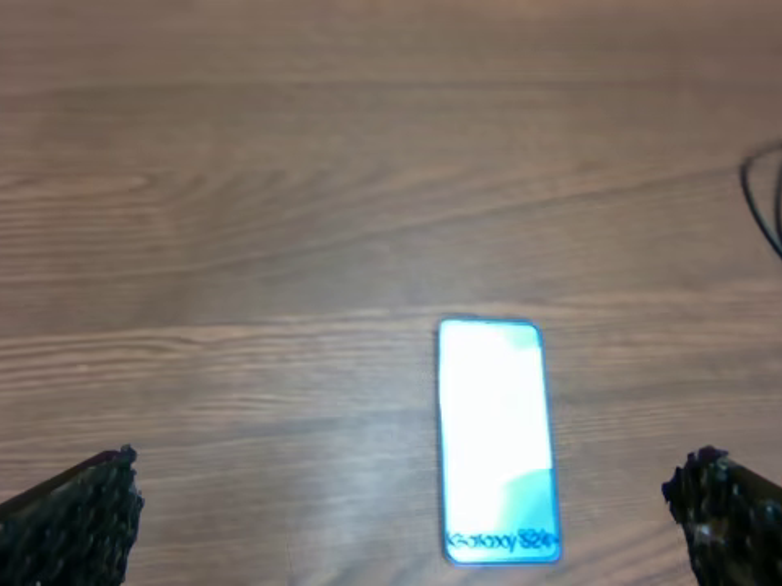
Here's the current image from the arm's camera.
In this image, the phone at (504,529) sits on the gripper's right.
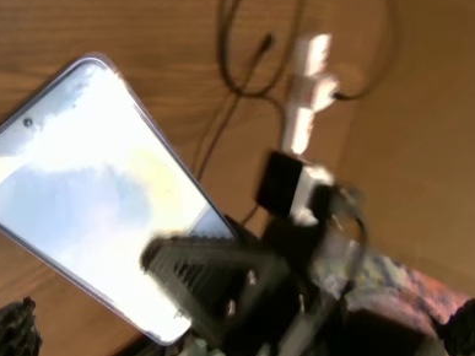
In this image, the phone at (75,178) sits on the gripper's left.
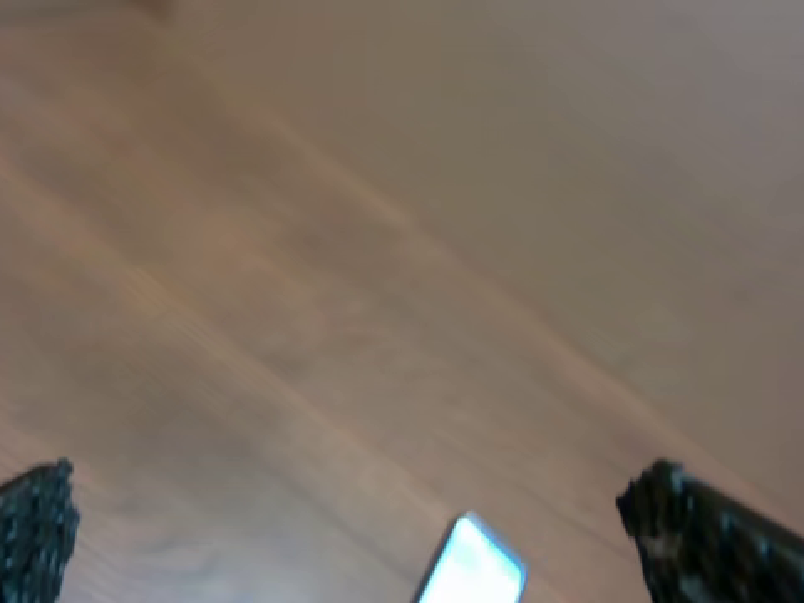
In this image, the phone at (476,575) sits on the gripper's right.
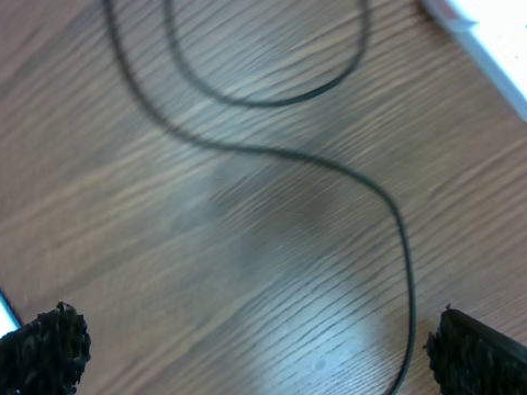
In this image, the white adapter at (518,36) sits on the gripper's right.
